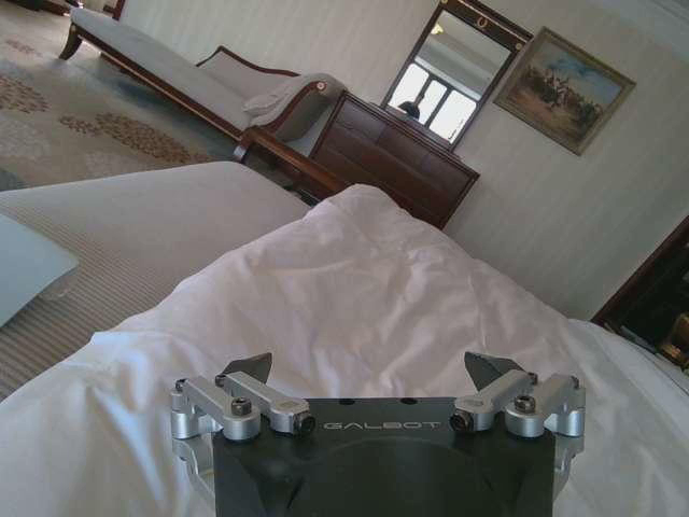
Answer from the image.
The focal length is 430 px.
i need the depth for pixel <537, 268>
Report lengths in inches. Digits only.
141.6

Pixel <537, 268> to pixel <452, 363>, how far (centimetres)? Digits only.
321.6

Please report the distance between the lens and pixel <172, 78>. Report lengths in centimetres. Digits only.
292.0

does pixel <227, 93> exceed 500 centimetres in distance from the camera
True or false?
False.

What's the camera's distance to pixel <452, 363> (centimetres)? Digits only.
72.5

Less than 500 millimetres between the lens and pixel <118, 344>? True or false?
True.

